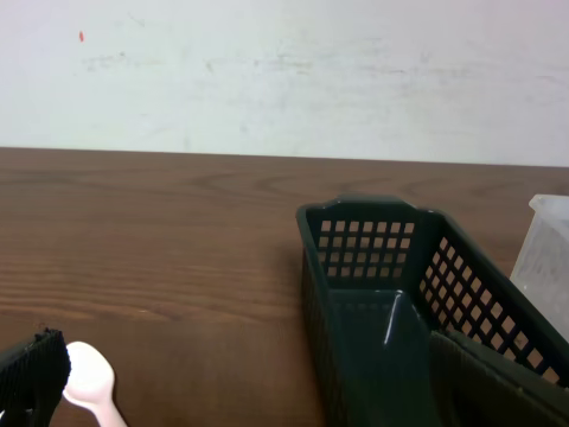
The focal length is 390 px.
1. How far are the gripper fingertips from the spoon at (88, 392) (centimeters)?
around 20.6 cm
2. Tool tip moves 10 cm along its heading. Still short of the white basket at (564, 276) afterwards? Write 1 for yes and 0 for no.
1
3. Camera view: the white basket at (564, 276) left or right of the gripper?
right
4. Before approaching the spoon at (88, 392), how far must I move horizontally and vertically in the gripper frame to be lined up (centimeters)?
10.2 cm left, 14.5 cm down
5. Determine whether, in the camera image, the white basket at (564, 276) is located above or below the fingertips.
above
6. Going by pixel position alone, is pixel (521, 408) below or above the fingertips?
below
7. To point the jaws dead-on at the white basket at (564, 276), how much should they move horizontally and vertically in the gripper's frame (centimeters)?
26.1 cm right, 10.9 cm down
